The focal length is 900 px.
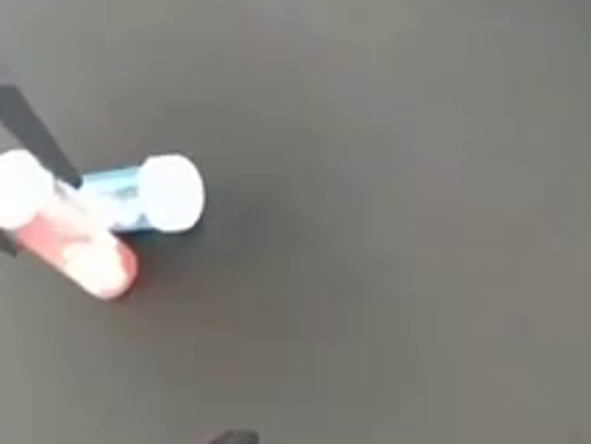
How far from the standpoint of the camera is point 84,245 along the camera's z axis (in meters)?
0.323

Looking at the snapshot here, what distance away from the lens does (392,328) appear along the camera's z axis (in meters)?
0.275

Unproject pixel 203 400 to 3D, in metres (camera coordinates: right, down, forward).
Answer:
(-0.031, 0.061, 0.303)

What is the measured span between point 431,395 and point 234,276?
90 millimetres

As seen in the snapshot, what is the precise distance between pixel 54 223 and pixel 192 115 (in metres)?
0.079

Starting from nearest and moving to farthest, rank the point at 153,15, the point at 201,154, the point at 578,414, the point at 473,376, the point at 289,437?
the point at 578,414
the point at 473,376
the point at 289,437
the point at 201,154
the point at 153,15

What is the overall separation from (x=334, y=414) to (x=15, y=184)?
125 mm

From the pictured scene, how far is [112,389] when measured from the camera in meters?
0.327

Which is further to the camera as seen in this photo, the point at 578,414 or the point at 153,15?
the point at 153,15

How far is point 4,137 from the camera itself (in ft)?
1.381

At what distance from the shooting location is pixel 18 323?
36.9 cm

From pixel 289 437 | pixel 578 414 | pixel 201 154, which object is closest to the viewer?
pixel 578 414

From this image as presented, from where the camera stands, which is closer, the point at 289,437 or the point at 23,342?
the point at 289,437

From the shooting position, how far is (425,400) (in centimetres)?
25.9

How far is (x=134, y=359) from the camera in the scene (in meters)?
0.328

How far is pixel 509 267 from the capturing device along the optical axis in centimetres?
26.2

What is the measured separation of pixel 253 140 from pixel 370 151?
52 mm

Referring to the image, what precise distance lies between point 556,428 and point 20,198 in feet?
0.593

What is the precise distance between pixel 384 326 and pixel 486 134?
69mm

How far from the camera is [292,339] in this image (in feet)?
0.962

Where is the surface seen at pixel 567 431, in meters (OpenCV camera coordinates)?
(0.074, 0.057, 0.233)

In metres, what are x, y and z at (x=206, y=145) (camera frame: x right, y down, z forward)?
(-0.033, -0.028, 0.350)

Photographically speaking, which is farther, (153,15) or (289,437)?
(153,15)
